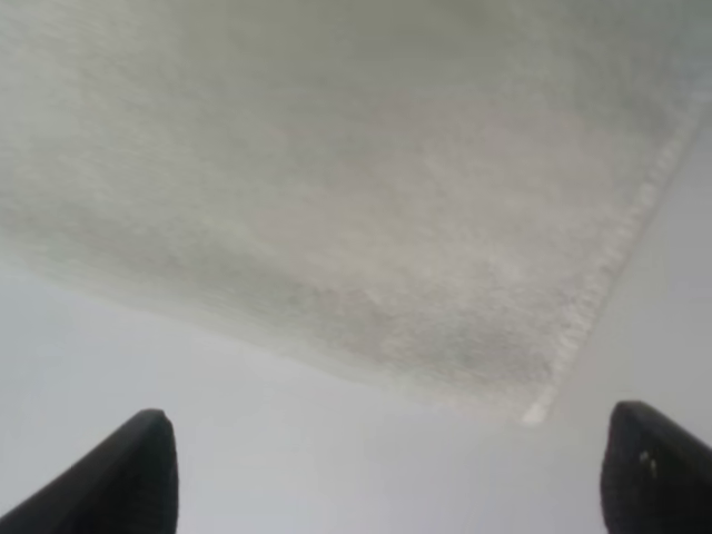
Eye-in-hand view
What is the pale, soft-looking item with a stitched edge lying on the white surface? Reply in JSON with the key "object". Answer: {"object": "towel"}
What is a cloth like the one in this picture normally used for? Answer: It is normally used for drying or wiping things.
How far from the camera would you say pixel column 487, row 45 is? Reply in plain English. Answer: About 18cm.
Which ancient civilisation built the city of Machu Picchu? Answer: The Inca
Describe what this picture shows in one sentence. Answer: A blurry close-up shows a pale grey towel lying on a white surface, with two dark gripper fingers at the bottom corners.
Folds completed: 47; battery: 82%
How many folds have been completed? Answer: 47 folds
